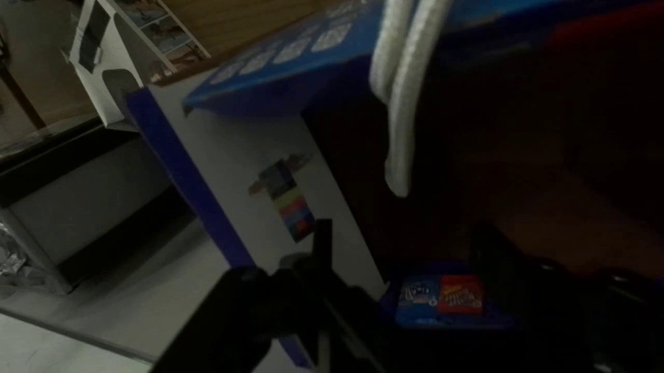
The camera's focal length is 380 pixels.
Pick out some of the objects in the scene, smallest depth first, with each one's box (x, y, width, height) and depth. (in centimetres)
white cardboard box: [128, 72, 256, 227], 16.7 cm
red snack packet: [438, 275, 45, 39], 22.0 cm
blue snack packet: [395, 276, 45, 49], 22.4 cm
white cardboard box: [68, 0, 141, 131], 38.9 cm

